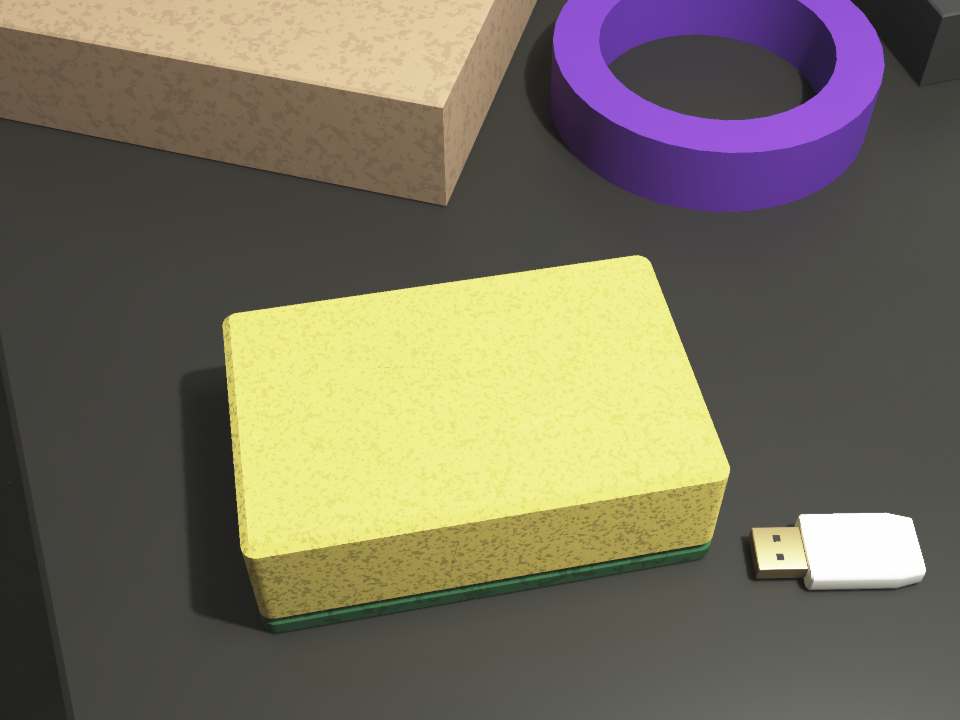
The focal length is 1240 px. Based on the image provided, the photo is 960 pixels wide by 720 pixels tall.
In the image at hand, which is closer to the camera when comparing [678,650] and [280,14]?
[678,650]

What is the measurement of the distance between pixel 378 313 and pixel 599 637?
0.095 m

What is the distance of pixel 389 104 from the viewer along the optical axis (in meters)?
0.362

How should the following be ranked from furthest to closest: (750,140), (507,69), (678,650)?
(507,69) → (750,140) → (678,650)

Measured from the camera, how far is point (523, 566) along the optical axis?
0.292 m

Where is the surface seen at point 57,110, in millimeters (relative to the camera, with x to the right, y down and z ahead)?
(-137, -81, 404)

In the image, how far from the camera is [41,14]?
0.385 meters

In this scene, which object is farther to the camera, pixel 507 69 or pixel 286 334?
pixel 507 69

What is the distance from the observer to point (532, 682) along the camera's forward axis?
0.942 feet

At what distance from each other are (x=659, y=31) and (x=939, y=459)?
7.50 inches

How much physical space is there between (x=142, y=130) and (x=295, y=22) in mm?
63

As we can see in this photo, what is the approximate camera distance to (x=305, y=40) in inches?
14.81

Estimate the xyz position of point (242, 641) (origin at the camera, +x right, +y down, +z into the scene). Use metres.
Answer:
(-0.056, 0.067, 0.294)

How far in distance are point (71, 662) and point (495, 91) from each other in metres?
0.230

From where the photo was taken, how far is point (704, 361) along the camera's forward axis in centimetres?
34.8

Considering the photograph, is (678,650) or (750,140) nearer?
(678,650)

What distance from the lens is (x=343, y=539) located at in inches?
10.62

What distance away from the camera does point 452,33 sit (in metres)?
0.378

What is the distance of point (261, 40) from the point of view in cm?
37.6

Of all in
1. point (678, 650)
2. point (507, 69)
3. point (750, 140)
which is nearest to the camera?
point (678, 650)

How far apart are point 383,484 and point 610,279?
8.3 centimetres

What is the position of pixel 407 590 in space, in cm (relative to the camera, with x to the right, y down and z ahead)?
(-1.7, 5.4, 29.1)
